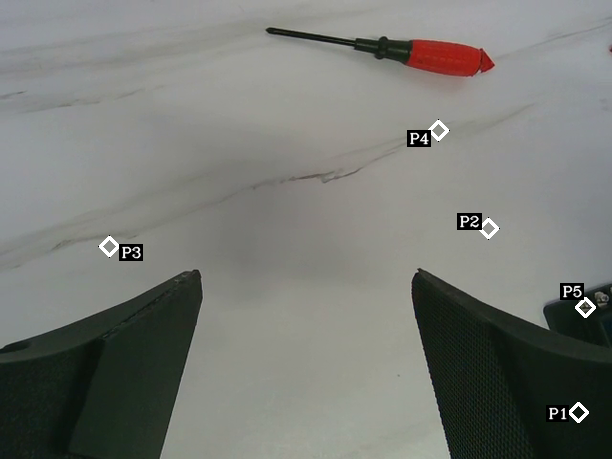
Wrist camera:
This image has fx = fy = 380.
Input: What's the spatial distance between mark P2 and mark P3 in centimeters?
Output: approx 26.2cm
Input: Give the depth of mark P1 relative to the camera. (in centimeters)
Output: 5.7cm from the camera.
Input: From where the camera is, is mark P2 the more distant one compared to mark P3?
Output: Yes
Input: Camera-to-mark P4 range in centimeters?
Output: 28.8cm from the camera.
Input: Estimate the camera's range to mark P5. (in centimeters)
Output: That's 26.8cm.
